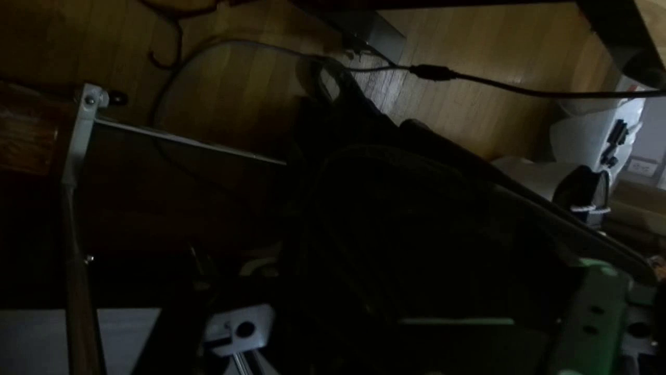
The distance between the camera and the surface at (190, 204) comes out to 87 cm.
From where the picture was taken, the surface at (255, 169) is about 93 cm away.
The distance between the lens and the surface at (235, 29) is 81 cm.
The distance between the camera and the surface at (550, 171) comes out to 115 cm.
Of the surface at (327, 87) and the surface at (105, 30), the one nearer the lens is the surface at (105, 30).
